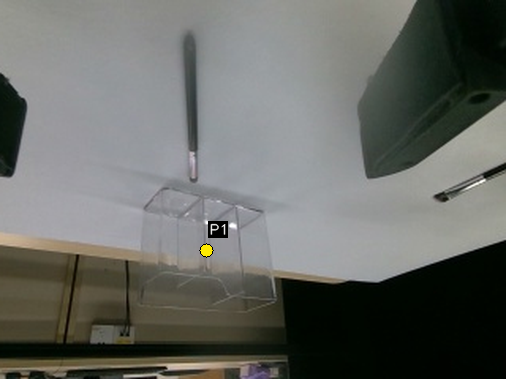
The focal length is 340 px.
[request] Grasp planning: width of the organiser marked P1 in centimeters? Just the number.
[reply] 13.2
